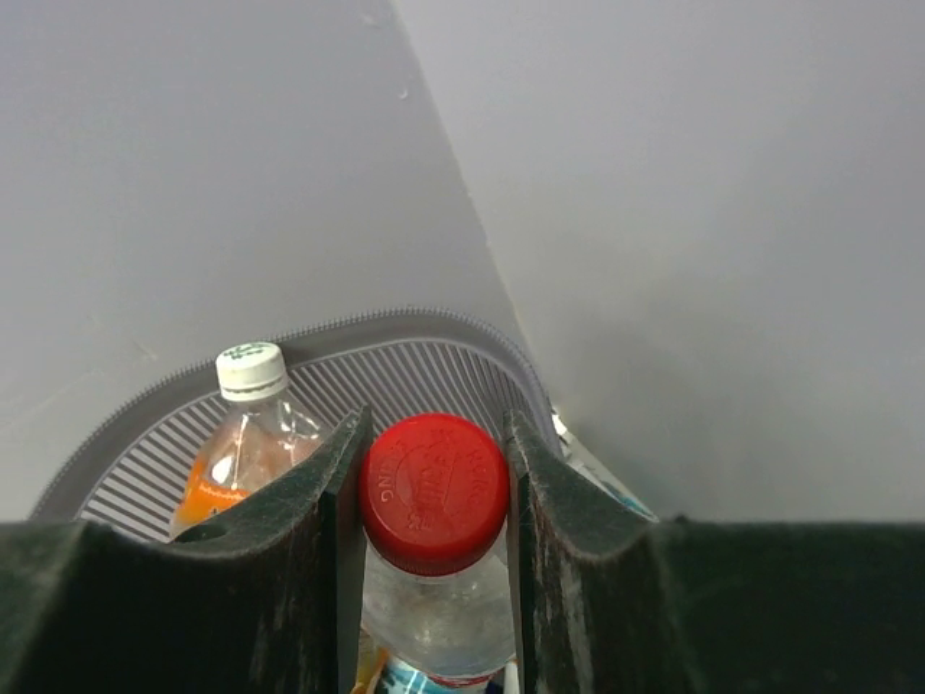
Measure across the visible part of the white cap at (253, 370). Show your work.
Actual size ≈ 3.1 cm
Edge pixels: (219, 379), (283, 363)
Size in pixels = √((283 - 219)² + (379 - 363)²) = 66 px
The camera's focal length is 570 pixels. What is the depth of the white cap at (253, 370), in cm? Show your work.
Distance = focal length × actual size / size in pixels = 570 × 3.1 / 66 = 26.8 cm
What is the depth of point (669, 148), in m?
0.196
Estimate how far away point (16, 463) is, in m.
0.321
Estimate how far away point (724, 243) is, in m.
0.202
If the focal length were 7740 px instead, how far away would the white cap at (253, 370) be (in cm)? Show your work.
Distance = focal length × actual size / size in pixels = 7740 × 3.1 / 66 = 363.5 cm
